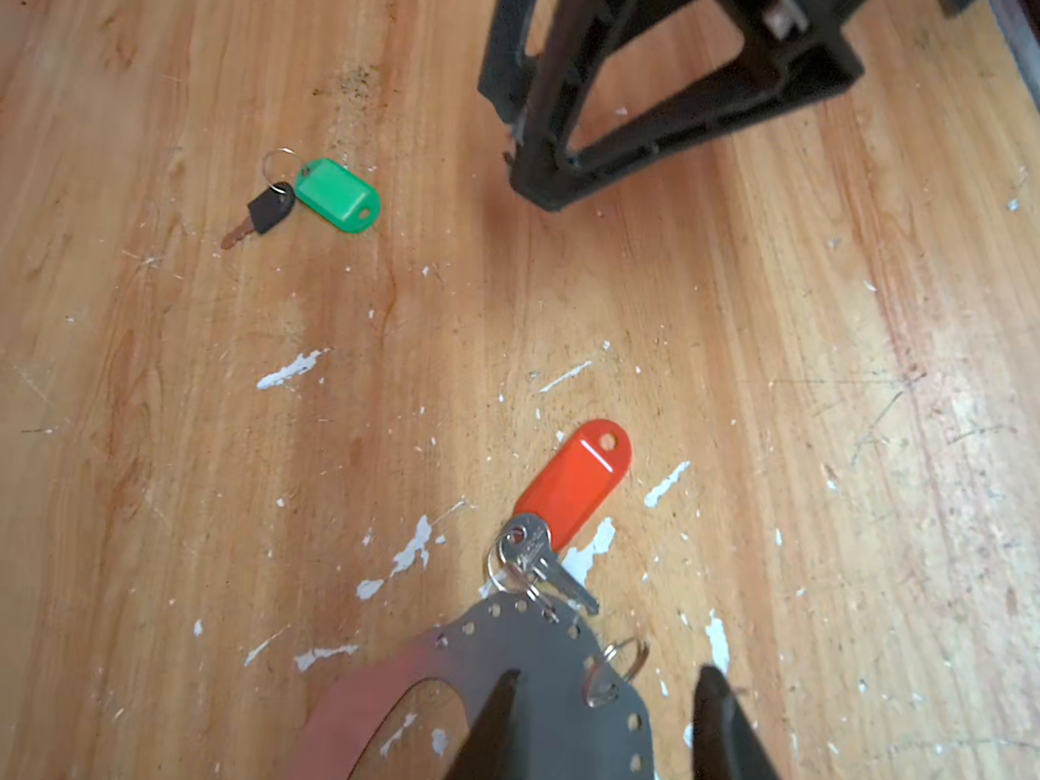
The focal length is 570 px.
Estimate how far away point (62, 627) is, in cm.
21.6
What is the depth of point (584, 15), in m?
0.11
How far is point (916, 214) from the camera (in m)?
0.20
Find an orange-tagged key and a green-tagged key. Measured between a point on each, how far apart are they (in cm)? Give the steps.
Orange-tagged key: pixel (576, 479), depth ≈ 19.2 cm
Green-tagged key: pixel (336, 193), depth ≈ 25.4 cm
Difference in the image plane ≈ 15.3 cm
Depth difference = 25.4 - 19.2 = 6.2 cm
Straight-line distance = √(difference in the image plane² + depth difference²) = √(15.3² + 6.2²) = 16.5 cm
